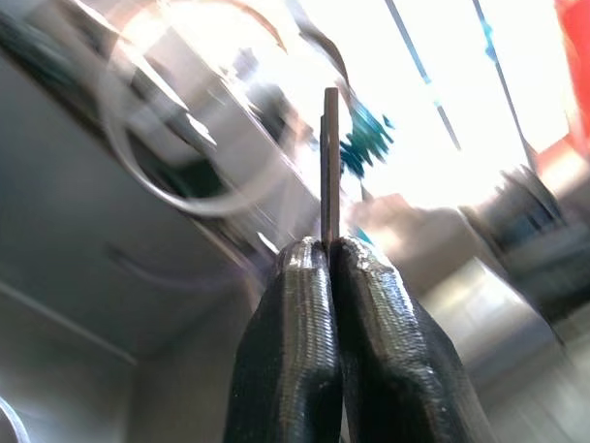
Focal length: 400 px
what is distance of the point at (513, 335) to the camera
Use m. 0.354 m, roughly.
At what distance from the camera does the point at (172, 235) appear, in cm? The depth is 48.0 cm.
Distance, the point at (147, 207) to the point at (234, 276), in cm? Approximately 14.7 cm.
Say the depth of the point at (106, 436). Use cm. About 44.5 cm from the camera.
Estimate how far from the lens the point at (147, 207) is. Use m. 0.455 m or so.
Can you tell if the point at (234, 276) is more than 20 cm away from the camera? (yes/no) Yes.
